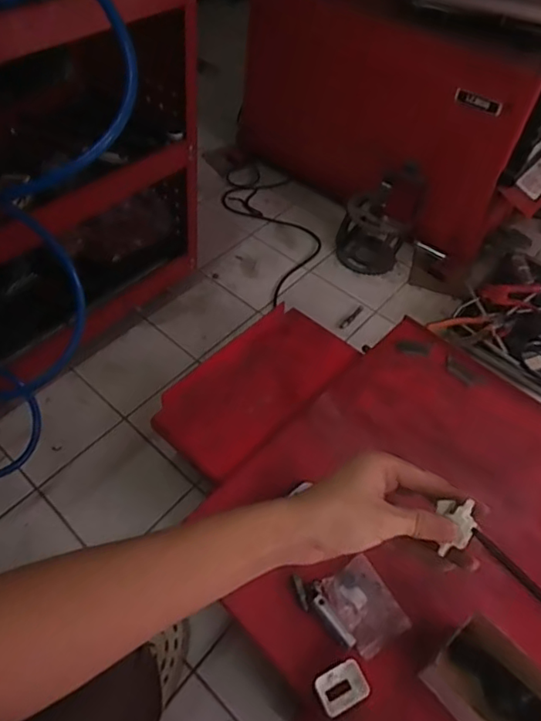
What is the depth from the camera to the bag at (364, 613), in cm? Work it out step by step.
Edges: (336, 571), (387, 644)
Real size across the view ≈ 11.4 cm
Apparent size = √((387 - 336)² + (644 - 571)²) = 89 px
Focal length ≈ 550 px
Distance = focal length × real size / apparent size = 550 × 11.4 / 89 = 70.4 cm
